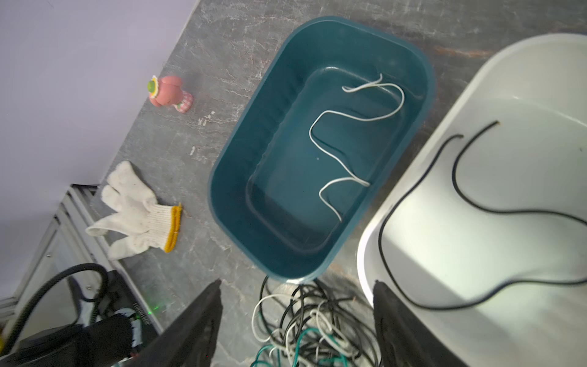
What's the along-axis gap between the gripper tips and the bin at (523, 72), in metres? about 0.131 metres
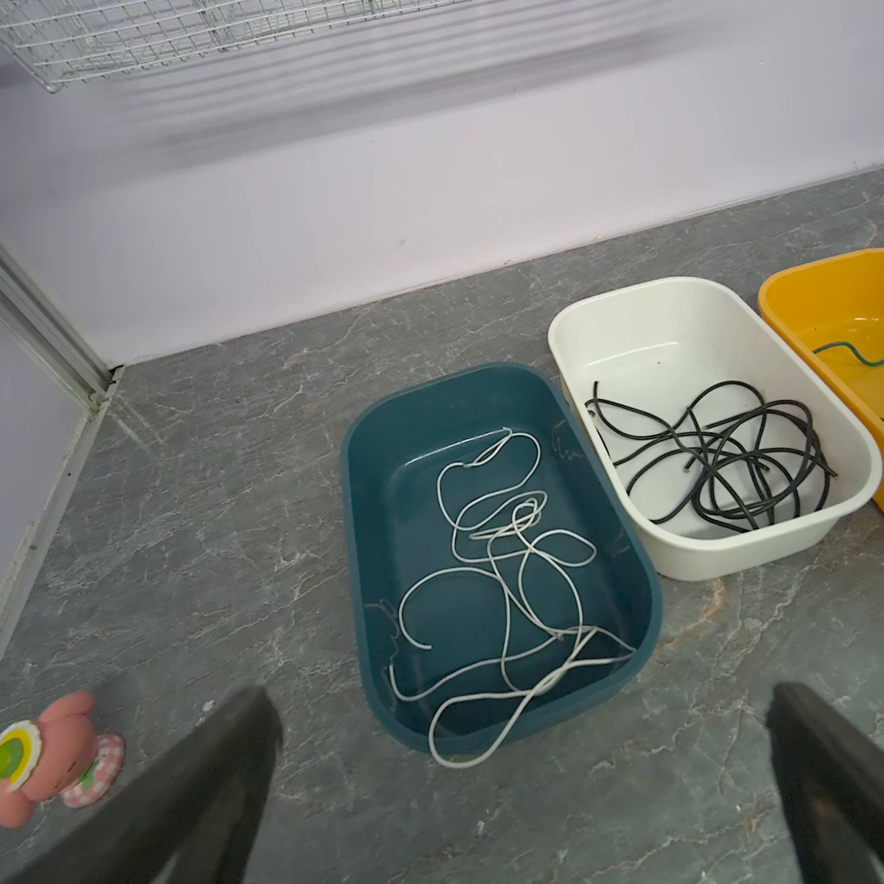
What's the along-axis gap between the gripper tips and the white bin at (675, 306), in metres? about 0.394 metres
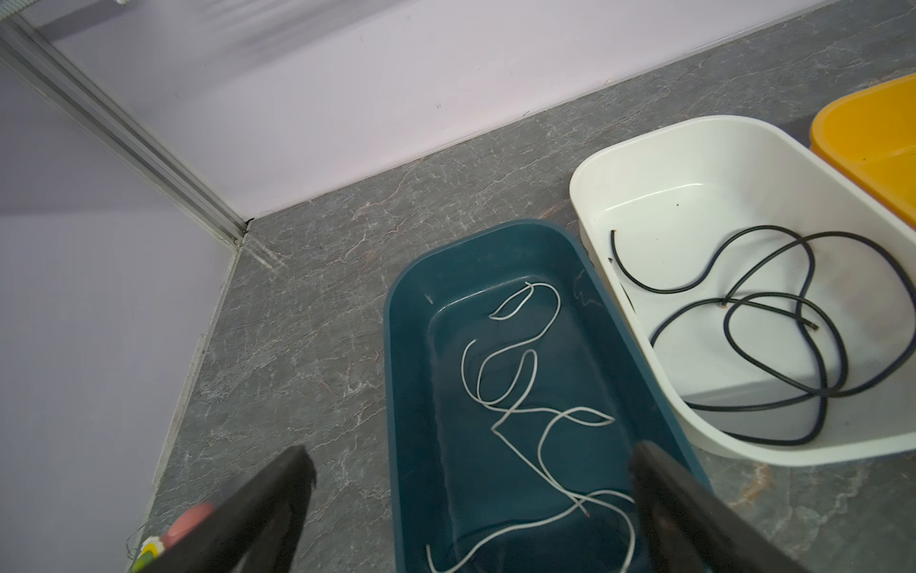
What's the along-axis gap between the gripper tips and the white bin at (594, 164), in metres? about 0.246 metres
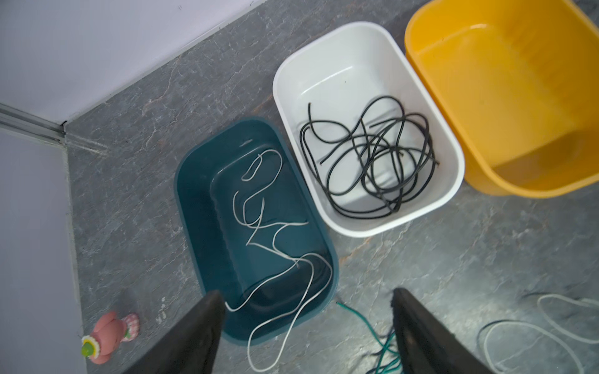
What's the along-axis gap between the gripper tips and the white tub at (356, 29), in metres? about 0.274 metres
